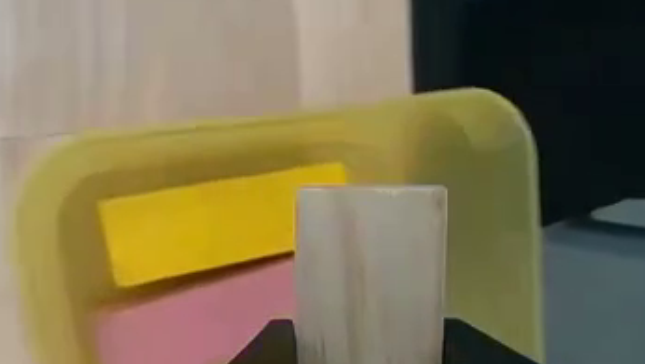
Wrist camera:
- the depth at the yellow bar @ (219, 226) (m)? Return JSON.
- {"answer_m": 0.18}
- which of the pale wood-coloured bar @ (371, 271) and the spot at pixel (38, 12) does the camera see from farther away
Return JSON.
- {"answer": "spot at pixel (38, 12)"}
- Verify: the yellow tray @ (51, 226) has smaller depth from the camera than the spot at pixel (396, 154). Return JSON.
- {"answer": true}
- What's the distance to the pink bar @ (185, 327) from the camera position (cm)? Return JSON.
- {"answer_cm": 18}
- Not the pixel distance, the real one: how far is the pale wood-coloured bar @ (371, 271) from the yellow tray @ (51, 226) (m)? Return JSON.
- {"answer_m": 0.11}
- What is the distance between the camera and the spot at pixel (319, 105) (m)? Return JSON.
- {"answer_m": 0.21}
